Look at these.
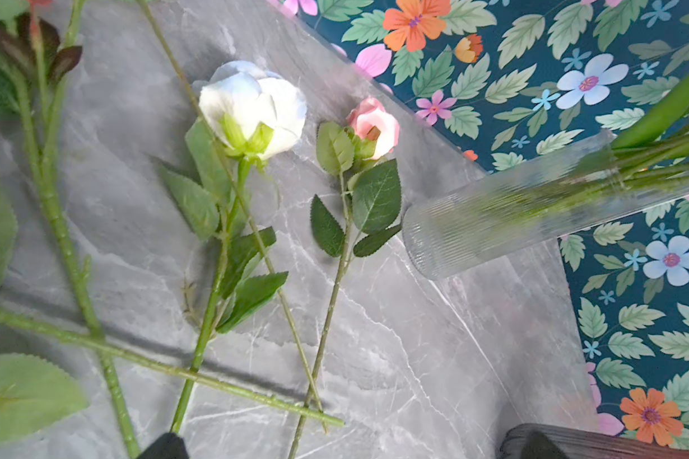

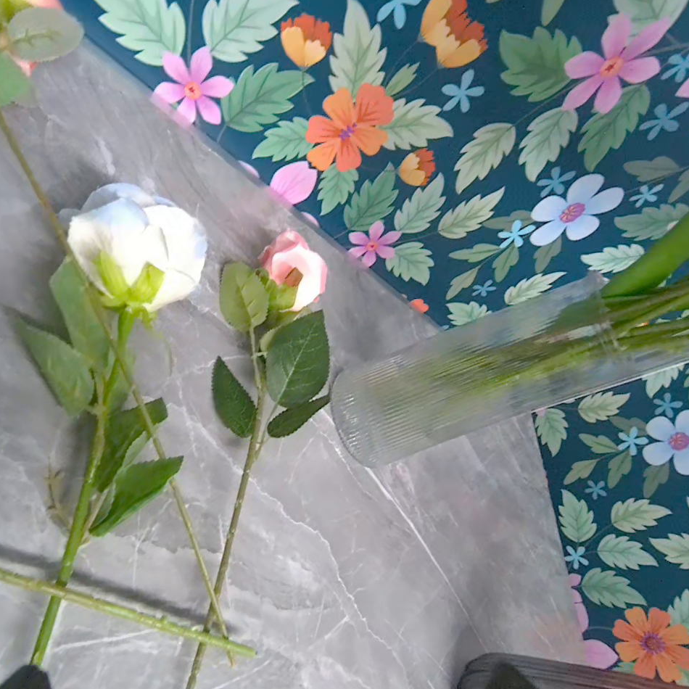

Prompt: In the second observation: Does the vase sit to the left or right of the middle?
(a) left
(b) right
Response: b

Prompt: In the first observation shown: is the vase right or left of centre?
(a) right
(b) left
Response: a

